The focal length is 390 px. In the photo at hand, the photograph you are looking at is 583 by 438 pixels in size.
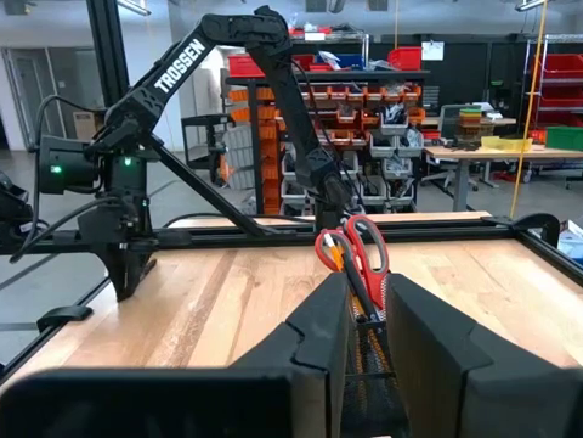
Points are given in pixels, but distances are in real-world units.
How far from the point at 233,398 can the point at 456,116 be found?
285.8 centimetres

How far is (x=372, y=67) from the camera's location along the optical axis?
7.035ft

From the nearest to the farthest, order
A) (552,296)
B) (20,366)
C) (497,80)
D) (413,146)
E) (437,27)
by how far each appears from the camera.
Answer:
1. (20,366)
2. (552,296)
3. (413,146)
4. (497,80)
5. (437,27)

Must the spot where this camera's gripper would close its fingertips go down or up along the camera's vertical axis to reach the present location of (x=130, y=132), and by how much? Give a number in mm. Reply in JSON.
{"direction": "up", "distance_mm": 135}

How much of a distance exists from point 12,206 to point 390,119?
5.844 ft

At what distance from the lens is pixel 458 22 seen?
174.00 inches

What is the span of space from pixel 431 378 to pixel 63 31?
6262 millimetres

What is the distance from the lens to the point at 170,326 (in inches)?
20.18

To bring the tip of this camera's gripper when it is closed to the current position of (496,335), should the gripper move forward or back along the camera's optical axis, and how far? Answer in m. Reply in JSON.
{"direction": "back", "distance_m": 0.041}

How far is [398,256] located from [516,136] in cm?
216.9

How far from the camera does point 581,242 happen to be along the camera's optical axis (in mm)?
1989

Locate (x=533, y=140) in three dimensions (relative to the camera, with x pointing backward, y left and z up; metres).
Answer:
(-2.285, -1.488, 0.482)

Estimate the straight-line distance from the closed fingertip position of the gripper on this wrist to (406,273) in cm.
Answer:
54.0

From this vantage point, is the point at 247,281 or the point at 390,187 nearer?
the point at 247,281

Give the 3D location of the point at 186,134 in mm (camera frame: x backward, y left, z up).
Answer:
(-4785, 1233, 1000)

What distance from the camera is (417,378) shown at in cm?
7.7

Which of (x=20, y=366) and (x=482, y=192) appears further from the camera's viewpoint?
(x=482, y=192)

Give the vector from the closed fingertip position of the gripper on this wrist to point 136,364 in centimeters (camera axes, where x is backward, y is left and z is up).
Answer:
(-33.8, 18.9, -14.1)

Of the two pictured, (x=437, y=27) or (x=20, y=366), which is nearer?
(x=20, y=366)

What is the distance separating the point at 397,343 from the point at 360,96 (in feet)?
7.10

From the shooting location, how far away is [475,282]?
57.2 cm

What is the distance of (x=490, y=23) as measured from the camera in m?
4.40

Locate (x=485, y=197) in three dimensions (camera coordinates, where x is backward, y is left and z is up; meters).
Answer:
(-3.453, -1.773, 0.195)

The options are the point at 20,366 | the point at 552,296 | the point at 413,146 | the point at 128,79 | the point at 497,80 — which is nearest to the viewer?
the point at 20,366

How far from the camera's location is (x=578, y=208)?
3.16 metres

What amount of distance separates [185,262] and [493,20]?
5.09 meters

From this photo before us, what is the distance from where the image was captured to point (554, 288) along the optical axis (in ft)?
1.76
